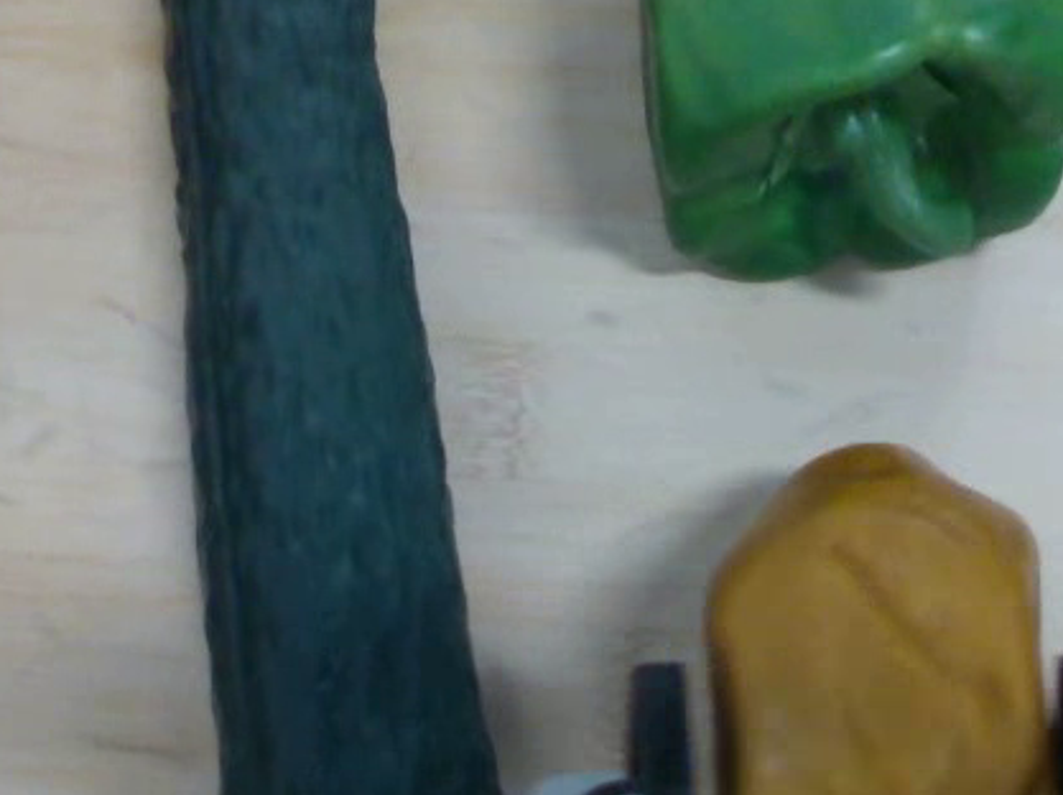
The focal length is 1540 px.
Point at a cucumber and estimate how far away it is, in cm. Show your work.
Location: (345, 679)
Edge pixels: (193, 466), (438, 428)
Span in pixels = √((438 − 193)² + (466 − 428)²) = 248 px
Real span ≈ 3.8 cm
Distance = focal length × real span ÷ span in pixels = 1540 × 3.8 ÷ 248 = 23.6 cm
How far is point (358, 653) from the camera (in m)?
0.218
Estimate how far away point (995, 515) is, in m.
0.203
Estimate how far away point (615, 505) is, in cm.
25.8
